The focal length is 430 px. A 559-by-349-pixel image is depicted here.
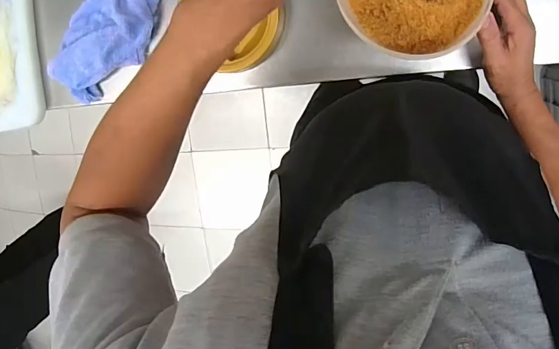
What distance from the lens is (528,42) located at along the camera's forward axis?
1.243ft

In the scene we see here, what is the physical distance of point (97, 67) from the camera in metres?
0.55

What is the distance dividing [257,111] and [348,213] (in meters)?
1.18

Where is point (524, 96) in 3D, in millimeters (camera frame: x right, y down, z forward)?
(262, -74, 398)

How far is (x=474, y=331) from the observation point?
183 mm

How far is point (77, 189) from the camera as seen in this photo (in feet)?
1.12

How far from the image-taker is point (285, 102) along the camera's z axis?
137.6cm

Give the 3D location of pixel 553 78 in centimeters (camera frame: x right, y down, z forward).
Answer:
(80.3, -24.8, 104.3)

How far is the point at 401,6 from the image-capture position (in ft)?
1.18

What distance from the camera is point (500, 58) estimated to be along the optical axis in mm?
374

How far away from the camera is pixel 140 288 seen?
11.08 inches

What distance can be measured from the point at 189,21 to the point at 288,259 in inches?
7.02

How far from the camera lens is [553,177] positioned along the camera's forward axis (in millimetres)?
374

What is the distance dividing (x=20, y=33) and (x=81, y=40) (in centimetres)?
15.0

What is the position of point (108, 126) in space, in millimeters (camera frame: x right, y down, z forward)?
(-144, -36, 336)
